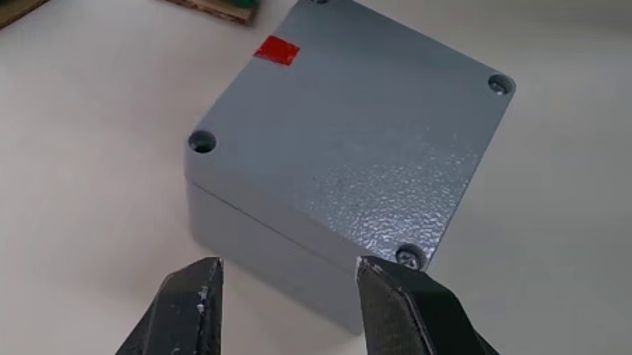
[request] Exceeds 13 centimetres in width: the flat grey lid? Write 1 for yes and 0 for no.
[reply] 0
